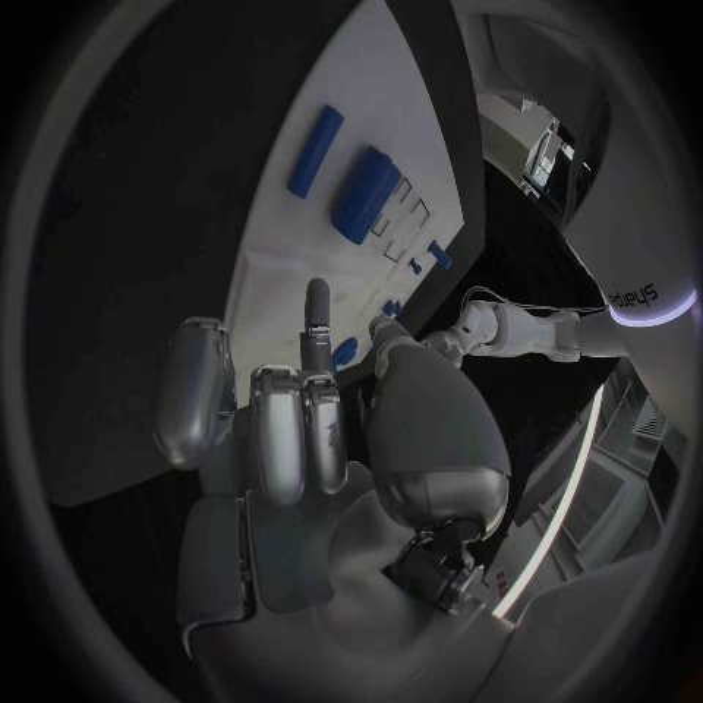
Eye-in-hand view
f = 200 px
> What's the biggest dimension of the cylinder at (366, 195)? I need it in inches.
Around 2.4in
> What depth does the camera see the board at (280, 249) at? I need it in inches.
Around 6.0in
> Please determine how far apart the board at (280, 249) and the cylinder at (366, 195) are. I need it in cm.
Around 7.8cm
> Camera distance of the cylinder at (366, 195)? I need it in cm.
Around 13.2cm
